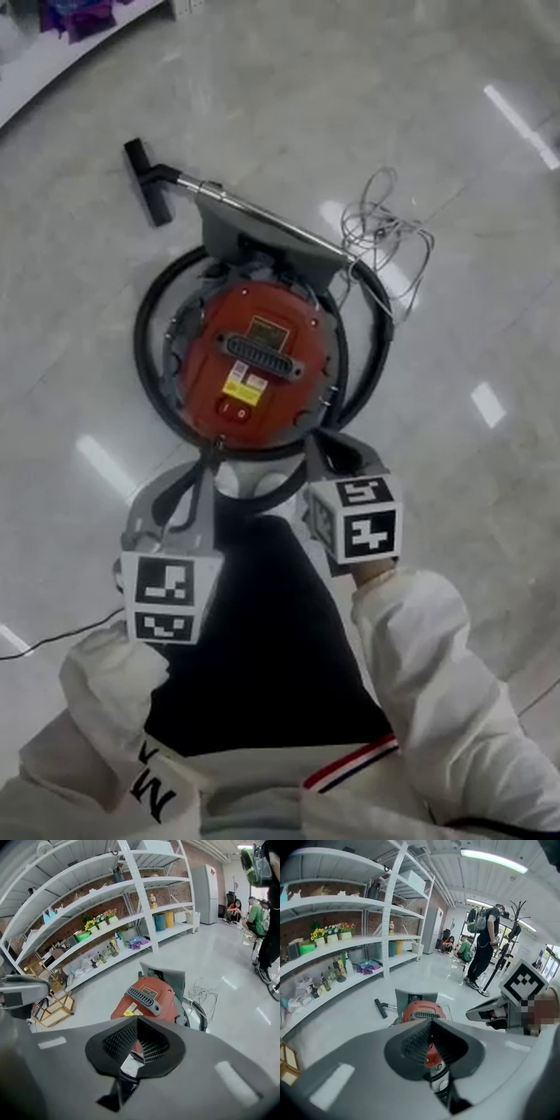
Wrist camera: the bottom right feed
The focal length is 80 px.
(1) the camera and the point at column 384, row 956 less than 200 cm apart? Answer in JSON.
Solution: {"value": true}
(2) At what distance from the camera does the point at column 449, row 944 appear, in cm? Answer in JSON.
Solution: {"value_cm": 287.3}
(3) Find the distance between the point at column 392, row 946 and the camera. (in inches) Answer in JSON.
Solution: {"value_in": 54.2}
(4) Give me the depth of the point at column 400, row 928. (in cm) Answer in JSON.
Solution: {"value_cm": 183.4}
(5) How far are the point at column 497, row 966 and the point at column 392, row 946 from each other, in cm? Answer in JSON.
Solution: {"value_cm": 176.7}
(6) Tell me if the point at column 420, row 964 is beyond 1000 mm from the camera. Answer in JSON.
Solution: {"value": true}
